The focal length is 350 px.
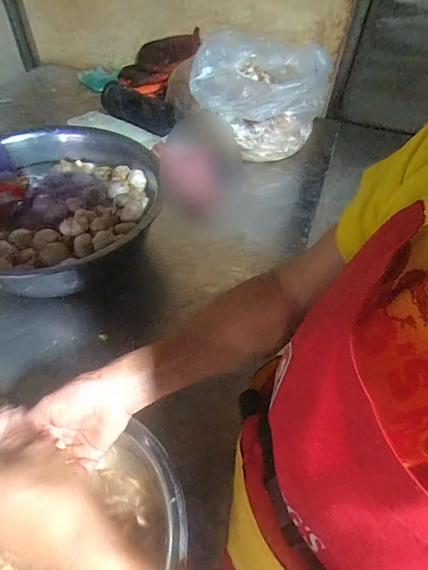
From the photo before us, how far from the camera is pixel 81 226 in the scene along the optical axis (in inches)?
24.68

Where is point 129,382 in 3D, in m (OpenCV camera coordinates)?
(-0.094, 0.108, 0.389)

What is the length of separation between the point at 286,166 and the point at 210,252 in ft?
1.549

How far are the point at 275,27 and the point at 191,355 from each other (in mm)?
1202

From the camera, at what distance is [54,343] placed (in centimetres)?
64.5

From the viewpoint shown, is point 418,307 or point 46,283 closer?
point 418,307

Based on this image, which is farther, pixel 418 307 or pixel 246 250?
pixel 246 250

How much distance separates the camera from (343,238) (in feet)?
1.059

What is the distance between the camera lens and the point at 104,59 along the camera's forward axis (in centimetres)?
143.1

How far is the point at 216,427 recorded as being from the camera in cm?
52.9

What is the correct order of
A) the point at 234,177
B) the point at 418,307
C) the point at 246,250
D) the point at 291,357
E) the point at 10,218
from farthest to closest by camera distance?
the point at 234,177 > the point at 246,250 > the point at 10,218 > the point at 291,357 > the point at 418,307

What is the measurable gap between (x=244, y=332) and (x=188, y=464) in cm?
22.4

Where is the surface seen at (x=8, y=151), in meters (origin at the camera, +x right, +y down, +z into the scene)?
(-0.446, -0.291, 0.759)

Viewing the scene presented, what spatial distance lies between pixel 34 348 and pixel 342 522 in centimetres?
59.8

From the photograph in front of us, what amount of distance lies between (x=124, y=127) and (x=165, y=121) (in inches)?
5.56

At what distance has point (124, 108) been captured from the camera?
110.1 centimetres

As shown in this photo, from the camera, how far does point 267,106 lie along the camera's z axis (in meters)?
0.851

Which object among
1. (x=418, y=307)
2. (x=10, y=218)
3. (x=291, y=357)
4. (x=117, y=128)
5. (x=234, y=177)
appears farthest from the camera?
(x=117, y=128)

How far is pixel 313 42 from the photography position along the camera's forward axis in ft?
3.567

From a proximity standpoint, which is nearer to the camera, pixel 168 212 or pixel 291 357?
pixel 291 357

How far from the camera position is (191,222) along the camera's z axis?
0.918m

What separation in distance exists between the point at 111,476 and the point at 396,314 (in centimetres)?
41.9

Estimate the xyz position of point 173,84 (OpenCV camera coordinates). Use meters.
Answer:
(-0.124, -0.609, 1.062)
